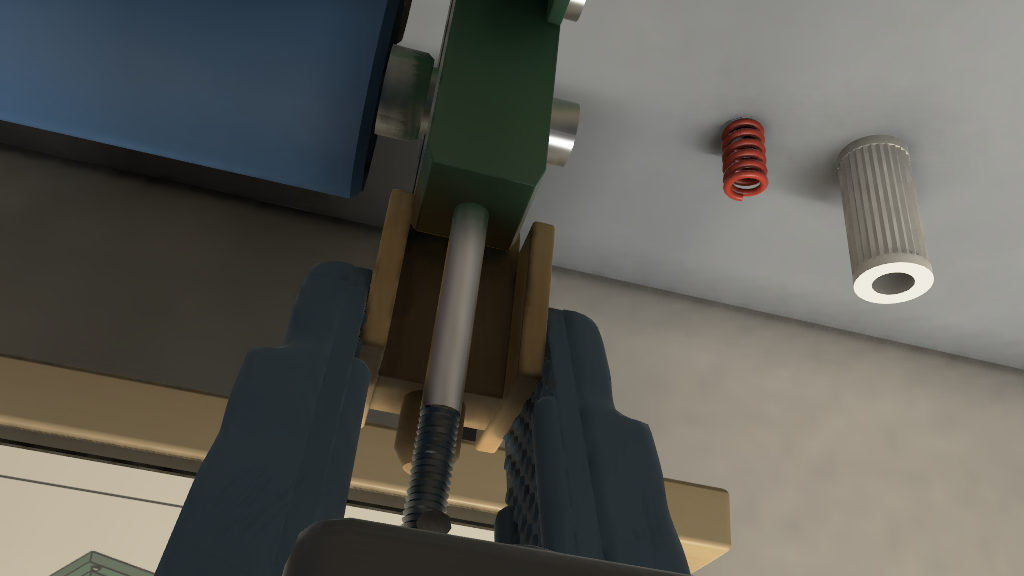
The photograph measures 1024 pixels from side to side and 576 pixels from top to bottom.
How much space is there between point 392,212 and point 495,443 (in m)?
0.047

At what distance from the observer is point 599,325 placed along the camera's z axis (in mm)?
510

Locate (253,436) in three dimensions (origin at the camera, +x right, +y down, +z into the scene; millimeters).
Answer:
(-31, 18, 105)

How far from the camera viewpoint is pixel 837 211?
17.83 inches

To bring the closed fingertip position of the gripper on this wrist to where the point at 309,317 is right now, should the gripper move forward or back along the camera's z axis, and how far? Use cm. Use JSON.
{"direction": "back", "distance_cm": 2.7}

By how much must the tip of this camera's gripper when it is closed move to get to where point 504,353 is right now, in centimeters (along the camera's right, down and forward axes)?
(1.1, 0.0, -0.6)

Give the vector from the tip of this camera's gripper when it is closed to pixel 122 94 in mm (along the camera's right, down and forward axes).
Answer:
(-59, -47, 4)

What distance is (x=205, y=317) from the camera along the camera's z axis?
0.454 metres

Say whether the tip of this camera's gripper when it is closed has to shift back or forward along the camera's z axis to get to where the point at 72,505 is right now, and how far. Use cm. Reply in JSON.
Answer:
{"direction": "forward", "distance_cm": 5.2}

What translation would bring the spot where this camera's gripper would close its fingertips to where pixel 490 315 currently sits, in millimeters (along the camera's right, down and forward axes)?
(9, -7, -2)

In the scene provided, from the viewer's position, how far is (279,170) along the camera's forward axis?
0.571 ft

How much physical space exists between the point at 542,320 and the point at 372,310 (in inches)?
1.10

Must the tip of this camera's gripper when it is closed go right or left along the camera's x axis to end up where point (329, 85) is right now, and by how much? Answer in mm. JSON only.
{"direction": "left", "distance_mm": 21}

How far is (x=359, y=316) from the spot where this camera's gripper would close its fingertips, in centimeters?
2.7

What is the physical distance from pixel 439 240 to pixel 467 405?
1.22 inches

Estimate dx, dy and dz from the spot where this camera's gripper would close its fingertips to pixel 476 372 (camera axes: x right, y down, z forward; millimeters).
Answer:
(6, 3, -9)

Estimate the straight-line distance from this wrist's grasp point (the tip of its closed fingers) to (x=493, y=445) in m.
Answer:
0.021

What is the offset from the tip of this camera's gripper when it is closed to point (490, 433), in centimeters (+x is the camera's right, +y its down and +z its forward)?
(0.9, 1.5, 0.2)

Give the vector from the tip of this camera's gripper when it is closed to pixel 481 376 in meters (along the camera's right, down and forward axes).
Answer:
(0.007, 0.003, -0.009)

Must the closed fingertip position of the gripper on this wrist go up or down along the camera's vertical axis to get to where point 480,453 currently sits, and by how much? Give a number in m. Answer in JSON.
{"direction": "down", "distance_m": 0.033}
